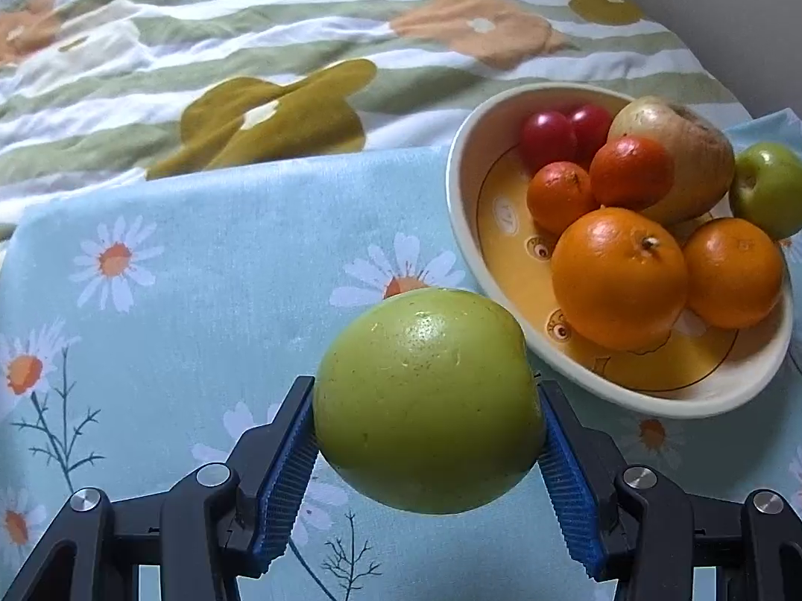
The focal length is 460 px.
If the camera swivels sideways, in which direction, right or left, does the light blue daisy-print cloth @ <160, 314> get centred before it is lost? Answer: Left.
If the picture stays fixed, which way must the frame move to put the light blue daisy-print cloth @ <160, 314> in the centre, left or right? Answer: Left.
